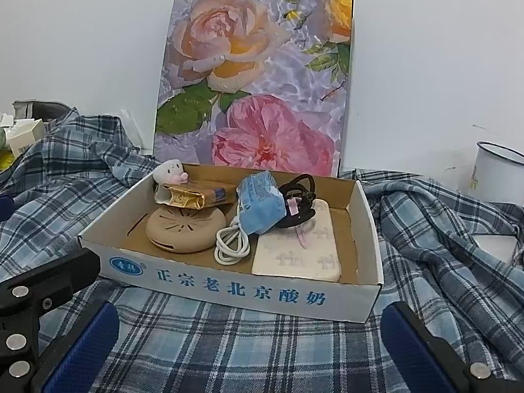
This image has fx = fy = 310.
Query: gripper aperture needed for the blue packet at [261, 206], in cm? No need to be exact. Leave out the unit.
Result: 4
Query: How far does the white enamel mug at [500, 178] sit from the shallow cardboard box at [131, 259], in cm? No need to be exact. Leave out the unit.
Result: 46
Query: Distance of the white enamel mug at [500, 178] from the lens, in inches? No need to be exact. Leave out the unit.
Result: 13
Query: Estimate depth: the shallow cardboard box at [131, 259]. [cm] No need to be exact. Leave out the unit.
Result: 23
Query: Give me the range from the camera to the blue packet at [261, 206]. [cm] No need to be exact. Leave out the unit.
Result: 28
